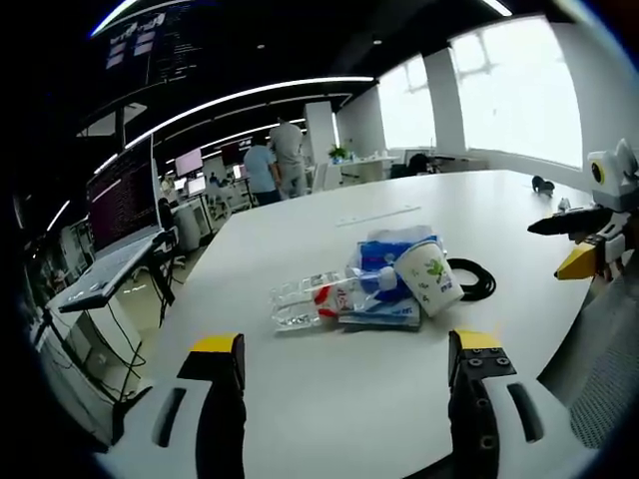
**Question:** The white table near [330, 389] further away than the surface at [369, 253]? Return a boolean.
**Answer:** False

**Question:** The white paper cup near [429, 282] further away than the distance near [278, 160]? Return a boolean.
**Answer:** False

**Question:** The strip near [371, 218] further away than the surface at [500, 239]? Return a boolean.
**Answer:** True

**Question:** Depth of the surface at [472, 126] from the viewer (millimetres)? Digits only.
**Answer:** 2079

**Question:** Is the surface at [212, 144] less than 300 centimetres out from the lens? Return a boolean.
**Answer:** False

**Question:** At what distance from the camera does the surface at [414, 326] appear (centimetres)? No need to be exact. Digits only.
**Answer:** 24

